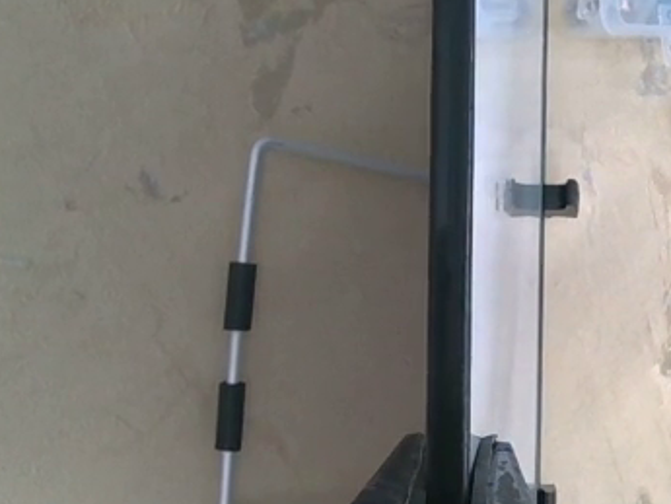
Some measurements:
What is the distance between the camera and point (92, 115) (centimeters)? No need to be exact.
About 32 cm
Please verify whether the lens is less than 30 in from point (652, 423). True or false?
True
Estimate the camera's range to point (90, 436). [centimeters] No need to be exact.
About 31 cm
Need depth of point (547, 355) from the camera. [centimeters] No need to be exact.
About 43 cm
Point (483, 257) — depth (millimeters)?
About 127 mm
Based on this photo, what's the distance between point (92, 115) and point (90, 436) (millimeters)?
About 113 mm
